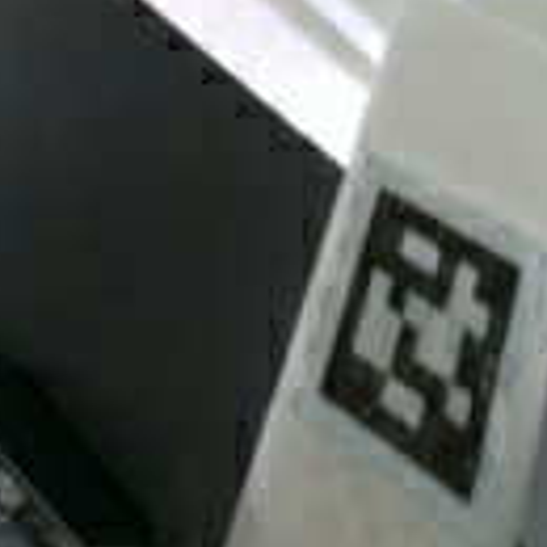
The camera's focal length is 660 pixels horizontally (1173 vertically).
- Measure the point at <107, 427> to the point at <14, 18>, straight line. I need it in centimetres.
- That's roughly 18.3 cm.
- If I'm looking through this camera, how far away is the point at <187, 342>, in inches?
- Its depth is about 12.9 in.
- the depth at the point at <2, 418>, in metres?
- Maybe 0.403 m.
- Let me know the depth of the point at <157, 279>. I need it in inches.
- Estimated at 12.2 in.
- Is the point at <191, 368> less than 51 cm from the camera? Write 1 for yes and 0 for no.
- 1
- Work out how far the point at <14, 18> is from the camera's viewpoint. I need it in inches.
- Depth: 10.2 in.
